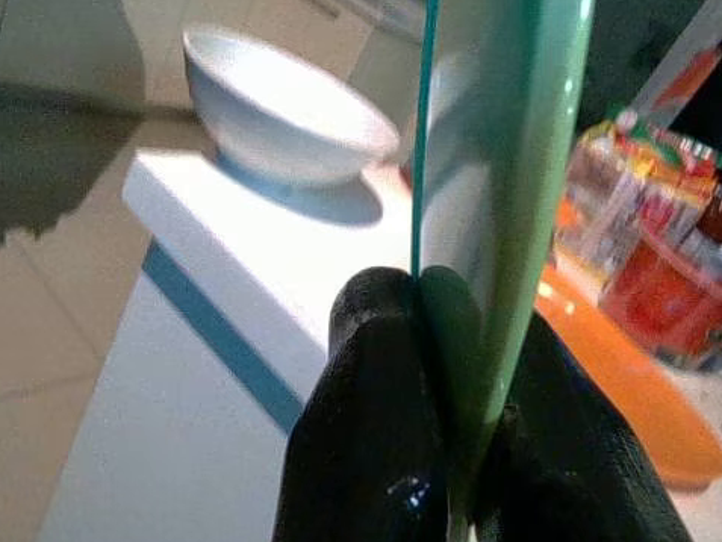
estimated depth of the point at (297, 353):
318 millimeters.
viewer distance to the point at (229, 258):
341 millimeters.
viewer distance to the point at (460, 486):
68 millimeters.
